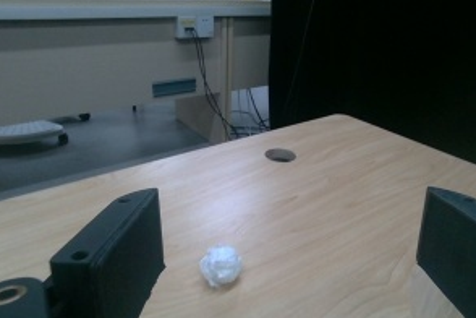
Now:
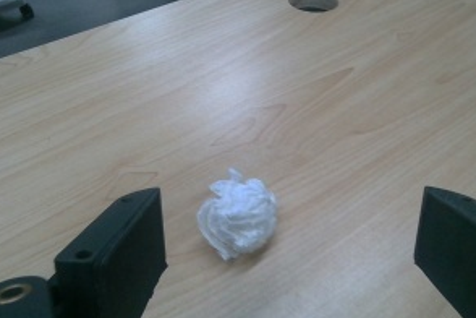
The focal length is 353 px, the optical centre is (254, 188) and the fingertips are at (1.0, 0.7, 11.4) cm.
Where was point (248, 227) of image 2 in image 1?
[225, 268]
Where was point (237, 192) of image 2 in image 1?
[220, 251]
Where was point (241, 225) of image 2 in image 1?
[221, 266]
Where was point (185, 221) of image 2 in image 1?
[191, 270]
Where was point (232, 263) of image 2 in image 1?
[215, 290]
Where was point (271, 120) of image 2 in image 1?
[245, 222]
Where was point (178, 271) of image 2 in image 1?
[182, 293]
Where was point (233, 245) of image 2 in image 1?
[217, 278]
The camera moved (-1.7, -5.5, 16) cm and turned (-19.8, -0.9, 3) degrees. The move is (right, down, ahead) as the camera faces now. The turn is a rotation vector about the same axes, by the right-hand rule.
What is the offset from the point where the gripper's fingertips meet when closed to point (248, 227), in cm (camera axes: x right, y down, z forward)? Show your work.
In image 1: (225, 268)
Lens distortion: small
Without the rotation = (225, 268) rotated by (19.8, 0.9, -3) degrees = (232, 146)
Shift in y = 146 - 227 = -81 px
Pixels from centre = 146 - 188 = -42 px
Depth = (focal length × move down - pixels from centre × move ahead) / shift = (353 × (-5.5) - (-42) × 16) / (-81) = (-1941.5 - (-672)) / (-81) = -1269.5 / (-81) = 15.7 cm
Right of the camera = (x - centre x) × depth / focal length = (248 - 254) × 15.7 / 353 = -0.3 cm
Down from the camera = (y - centre y) × depth / focal length = (227 - 188) × 15.7 / 353 = 1.7 cm
From the fingertips = (right, down, depth) - fingertips = (-0.3, 1.7, 15.7) - (1.0, 0.7, 11.4) = (-1.3, 1.0, 4.3) cm
If I closed now, would that point be between the fingertips? no
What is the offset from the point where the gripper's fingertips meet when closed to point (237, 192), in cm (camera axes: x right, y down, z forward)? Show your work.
In image 1: (220, 251)
Lens distortion: small
Without the rotation = (220, 251) rotated by (19.8, 0.9, -3) degrees = (226, 129)
Shift in y = 129 - 192 = -63 px
Pixels from centre = 129 - 188 = -59 px
Depth = (focal length × move down - pixels from centre × move ahead) / shift = (353 × (-5.5) - (-59) × 16) / (-63) = (-1941.5 - (-944)) / (-63) = -997.5 / (-63) = 15.8 cm
Right of the camera = (x - centre x) × depth / focal length = (237 - 254) × 15.8 / 353 = -0.8 cm
Down from the camera = (y - centre y) × depth / focal length = (192 - 188) × 15.8 / 353 = 0.2 cm
From the fingertips = (right, down, depth) - fingertips = (-0.8, 0.2, 15.8) - (1.0, 0.7, 11.4) = (-1.8, -0.5, 4.4) cm
If I closed now, would that point be between the fingertips? no
